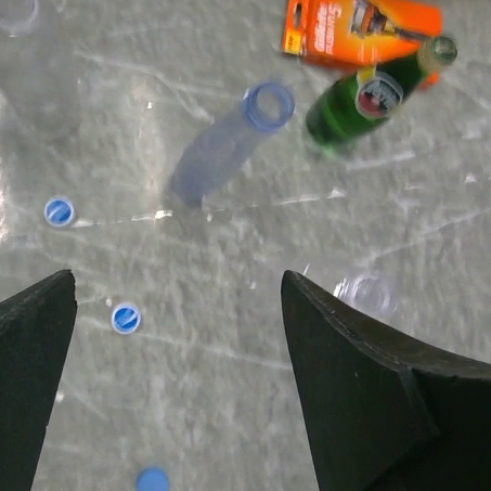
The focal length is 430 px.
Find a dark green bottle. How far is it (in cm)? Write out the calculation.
Position in the image: (361, 101)
Edge pixels: (367, 68), (396, 108)
Apparent size = sqrt((396 - 367)**2 + (108 - 68)**2) = 49 px
Actual size ~ 4.8 cm
Depth = focal length * actual size / apparent size = 430 * 4.8 / 49 = 42.1 cm
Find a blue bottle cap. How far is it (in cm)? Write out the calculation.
Position in the image: (125, 314)
Edge pixels: (114, 329), (136, 308)
Apparent size = sqrt((136 - 114)**2 + (329 - 308)**2) = 30 px
Actual size ~ 3.1 cm
Depth = focal length * actual size / apparent size = 430 * 3.1 / 30 = 44.4 cm
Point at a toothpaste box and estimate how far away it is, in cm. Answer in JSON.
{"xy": [344, 25], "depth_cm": 51.5}
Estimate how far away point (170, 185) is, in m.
0.478
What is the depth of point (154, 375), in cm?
45.3
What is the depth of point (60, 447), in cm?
42.8
